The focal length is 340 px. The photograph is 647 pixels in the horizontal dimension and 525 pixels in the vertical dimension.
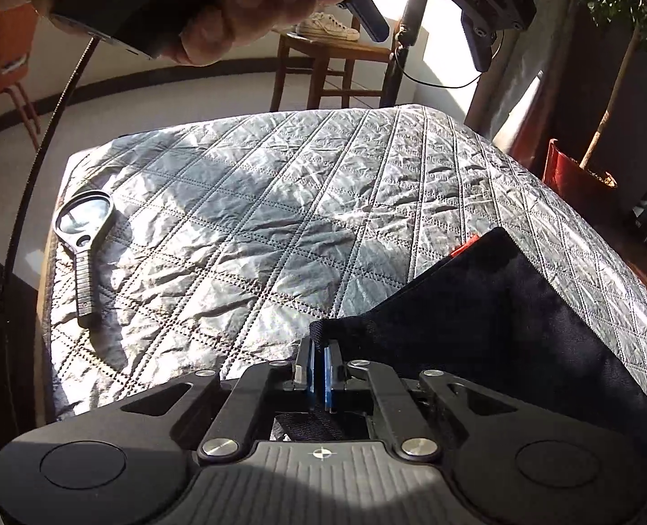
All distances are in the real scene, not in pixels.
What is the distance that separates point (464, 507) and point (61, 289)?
11.20 inches

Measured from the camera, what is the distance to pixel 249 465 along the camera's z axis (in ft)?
0.17

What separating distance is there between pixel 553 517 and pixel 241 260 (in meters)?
0.25

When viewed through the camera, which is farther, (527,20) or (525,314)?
(525,314)

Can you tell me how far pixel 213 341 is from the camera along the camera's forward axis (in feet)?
0.67

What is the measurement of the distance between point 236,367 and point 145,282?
0.321 ft

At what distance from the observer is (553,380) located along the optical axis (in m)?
0.20

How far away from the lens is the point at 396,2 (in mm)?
1081

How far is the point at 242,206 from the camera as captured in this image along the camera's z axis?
0.30 metres

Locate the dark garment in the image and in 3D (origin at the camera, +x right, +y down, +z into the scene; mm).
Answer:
(494, 309), at (135, 36, 240)

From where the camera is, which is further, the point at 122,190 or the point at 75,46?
the point at 75,46

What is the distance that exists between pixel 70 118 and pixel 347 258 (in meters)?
2.05

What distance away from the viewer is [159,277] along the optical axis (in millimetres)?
232

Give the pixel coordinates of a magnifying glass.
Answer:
(82, 247)

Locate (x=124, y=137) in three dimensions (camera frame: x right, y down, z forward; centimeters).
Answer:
(-26.6, -16.9, 37.6)

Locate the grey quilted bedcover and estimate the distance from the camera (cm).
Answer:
[255, 202], 31.2 cm

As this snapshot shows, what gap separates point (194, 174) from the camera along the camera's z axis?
33.2 cm

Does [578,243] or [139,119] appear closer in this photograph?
[578,243]

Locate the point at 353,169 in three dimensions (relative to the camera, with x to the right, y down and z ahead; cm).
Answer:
(3.5, -10.9, 38.2)

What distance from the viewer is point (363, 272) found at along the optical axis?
0.872 ft
